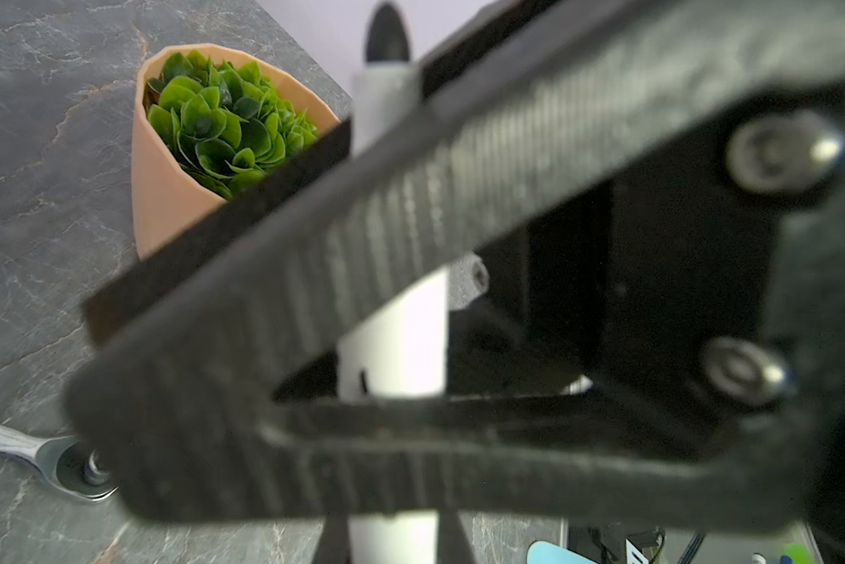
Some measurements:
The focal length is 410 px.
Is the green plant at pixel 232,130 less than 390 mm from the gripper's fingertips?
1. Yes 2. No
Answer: 1. Yes
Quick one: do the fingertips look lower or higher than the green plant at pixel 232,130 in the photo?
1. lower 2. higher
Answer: 1. lower
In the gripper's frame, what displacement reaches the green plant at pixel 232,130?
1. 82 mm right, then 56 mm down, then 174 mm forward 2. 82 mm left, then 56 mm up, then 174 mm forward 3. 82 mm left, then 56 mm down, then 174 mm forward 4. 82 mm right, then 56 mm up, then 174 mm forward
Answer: 2. 82 mm left, then 56 mm up, then 174 mm forward
